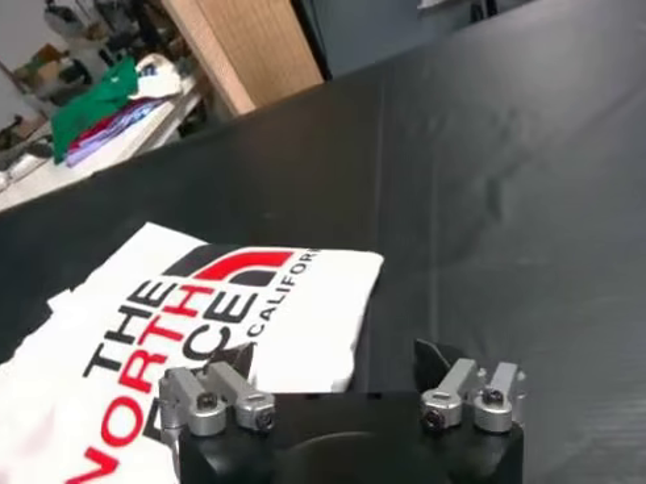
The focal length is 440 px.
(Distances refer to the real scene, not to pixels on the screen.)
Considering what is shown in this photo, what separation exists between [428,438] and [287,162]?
0.381m

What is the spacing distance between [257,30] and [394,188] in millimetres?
1711

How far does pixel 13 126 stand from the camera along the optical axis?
9.949 feet

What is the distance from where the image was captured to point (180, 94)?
41.03 inches

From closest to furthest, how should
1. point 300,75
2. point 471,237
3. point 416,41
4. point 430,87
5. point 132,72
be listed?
1. point 471,237
2. point 430,87
3. point 132,72
4. point 300,75
5. point 416,41

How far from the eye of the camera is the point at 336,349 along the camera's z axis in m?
0.249

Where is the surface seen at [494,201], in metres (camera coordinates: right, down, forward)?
(0.117, -0.027, 0.299)

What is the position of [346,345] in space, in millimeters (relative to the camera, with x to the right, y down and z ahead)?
(14, 60, 251)

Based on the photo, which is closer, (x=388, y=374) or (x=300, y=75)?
(x=388, y=374)

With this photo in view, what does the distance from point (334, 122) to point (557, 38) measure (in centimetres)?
23.3

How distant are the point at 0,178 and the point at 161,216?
82.8 cm

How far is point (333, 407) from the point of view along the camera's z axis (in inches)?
6.24

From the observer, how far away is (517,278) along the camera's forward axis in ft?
0.812

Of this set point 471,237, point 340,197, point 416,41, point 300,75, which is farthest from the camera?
point 416,41

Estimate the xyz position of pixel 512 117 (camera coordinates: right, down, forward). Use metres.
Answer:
(0.156, -0.102, 0.359)

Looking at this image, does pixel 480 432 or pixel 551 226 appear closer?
pixel 480 432

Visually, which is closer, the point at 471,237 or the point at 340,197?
the point at 471,237

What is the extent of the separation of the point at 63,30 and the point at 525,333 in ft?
10.085

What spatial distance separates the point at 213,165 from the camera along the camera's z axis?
1.867ft

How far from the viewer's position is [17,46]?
12.066 feet

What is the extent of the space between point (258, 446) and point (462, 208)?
228 mm

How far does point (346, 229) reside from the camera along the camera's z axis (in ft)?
1.144

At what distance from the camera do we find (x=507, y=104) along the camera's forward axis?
375mm
